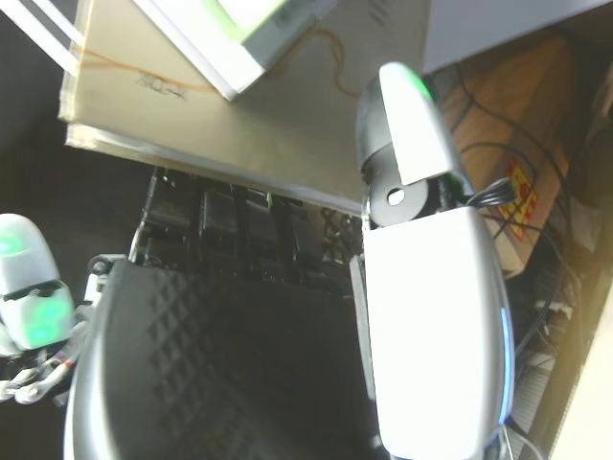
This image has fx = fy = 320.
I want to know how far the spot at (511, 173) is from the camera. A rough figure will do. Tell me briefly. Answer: Roughly 0.53 m from the viewpoint.
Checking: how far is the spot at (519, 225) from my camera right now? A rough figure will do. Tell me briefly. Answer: Roughly 0.53 m.
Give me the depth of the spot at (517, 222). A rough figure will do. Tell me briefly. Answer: Roughly 0.53 m.
